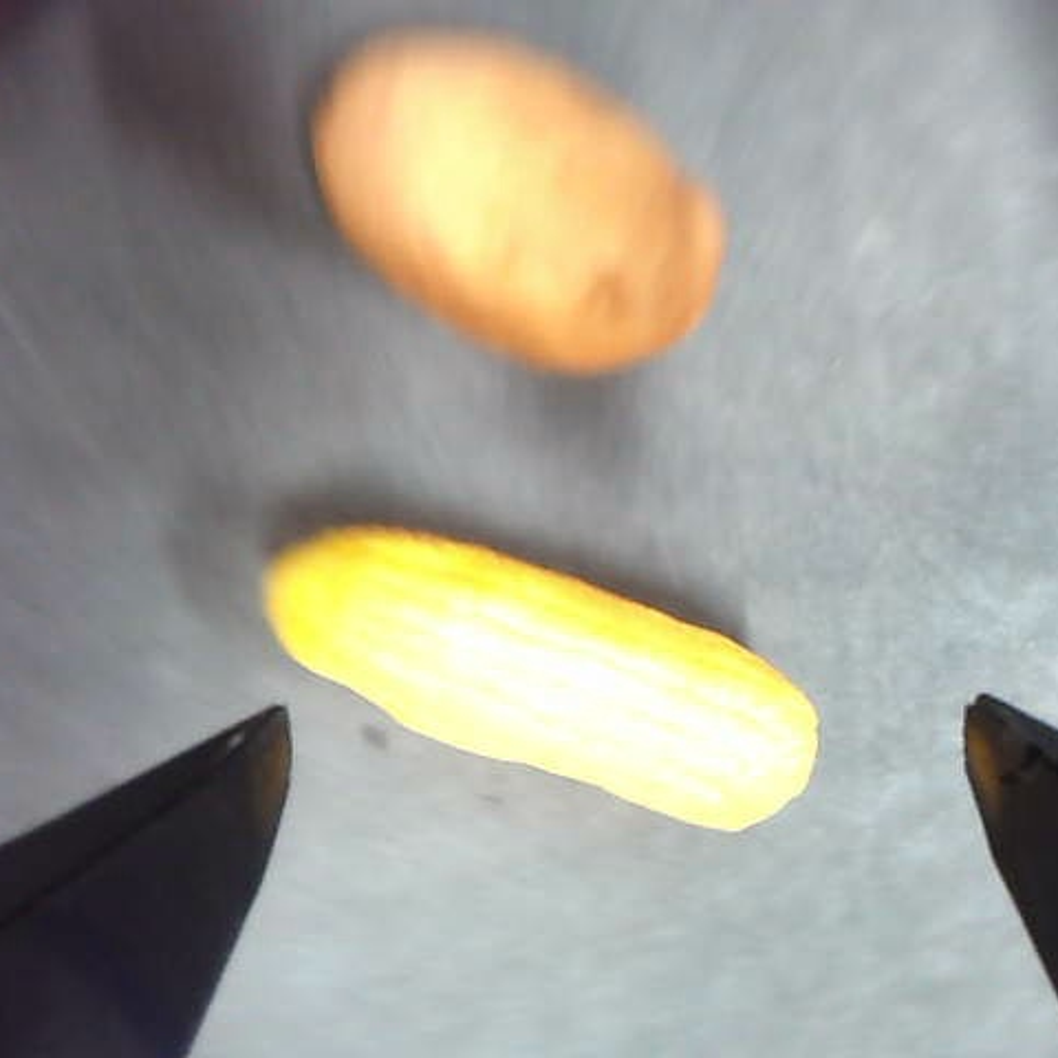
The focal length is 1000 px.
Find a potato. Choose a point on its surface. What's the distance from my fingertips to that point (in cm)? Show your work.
Where the fingertips would meet: pixel (631, 732), depth ≈ 13.3 cm
Potato: pixel (490, 181), depth ≈ 19.4 cm
Forward = object depth − fingertip depth = 19.4 − 13.3 = 6.1 cm
Right of the fingertips ≈ -2.7 cm
Down from the fingertips ≈ -9.5 cm
Distance = √(forward² + right² + down²) = √(6.1² + (-2.7)² + (-9.5)²) = 11.6 cm
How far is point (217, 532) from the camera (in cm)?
22.0
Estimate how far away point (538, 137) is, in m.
0.199
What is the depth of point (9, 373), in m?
0.204
